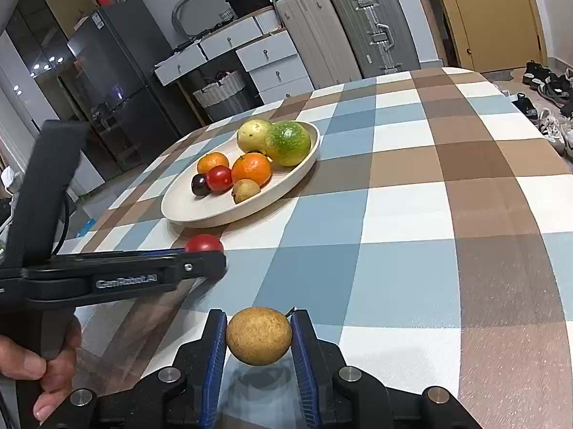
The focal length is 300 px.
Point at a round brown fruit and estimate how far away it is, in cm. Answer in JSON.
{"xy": [258, 336], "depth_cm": 11.0}
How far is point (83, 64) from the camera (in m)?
1.769
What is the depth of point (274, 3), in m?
1.241
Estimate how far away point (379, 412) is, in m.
0.060
